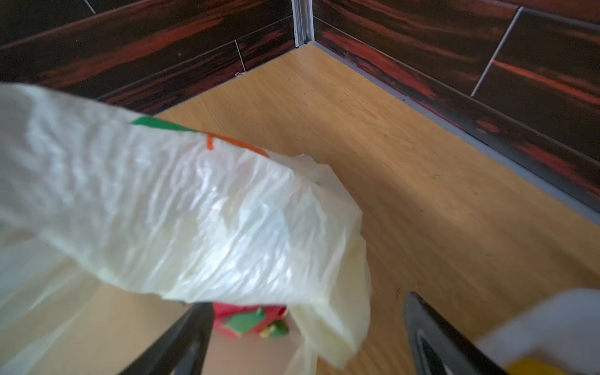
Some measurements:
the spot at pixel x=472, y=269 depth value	23.9 centimeters
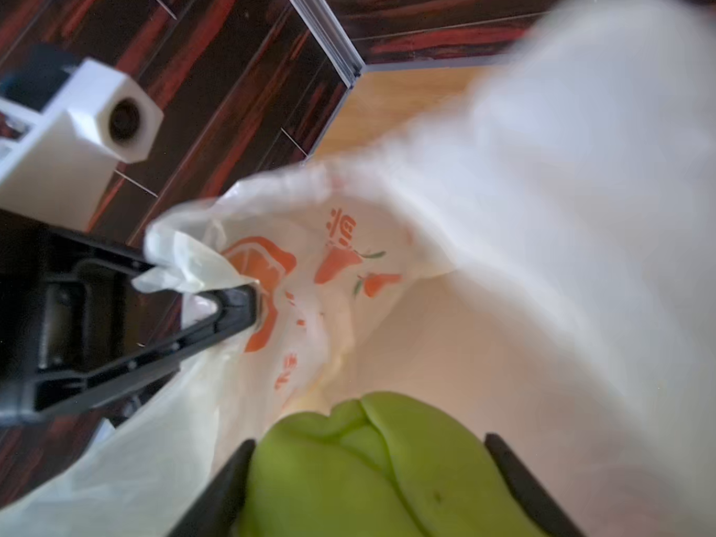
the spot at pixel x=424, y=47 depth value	58.1 centimeters
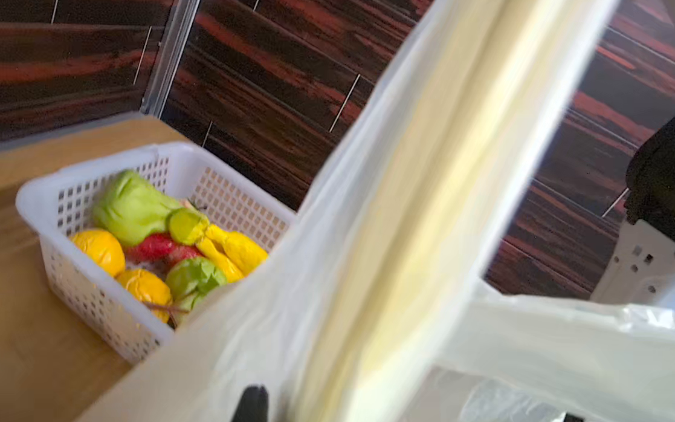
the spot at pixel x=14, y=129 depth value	51.9 centimeters
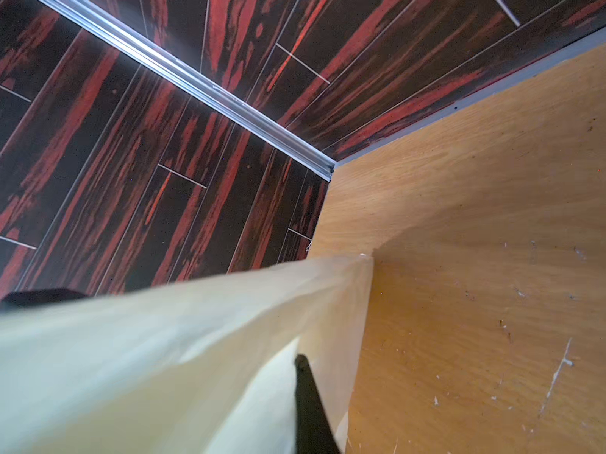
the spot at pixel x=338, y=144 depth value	63.4 centimeters
